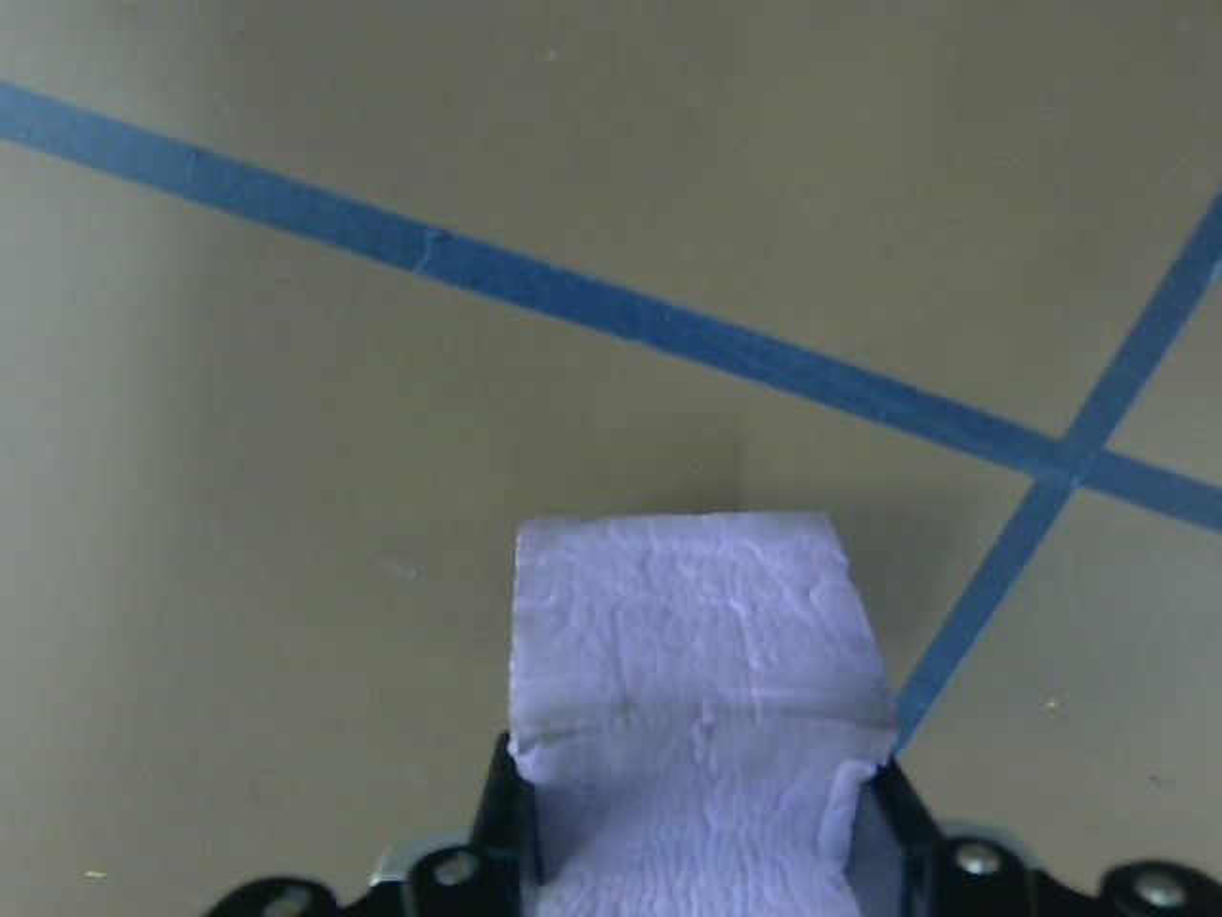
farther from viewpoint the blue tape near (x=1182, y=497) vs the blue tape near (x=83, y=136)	The blue tape near (x=1182, y=497)
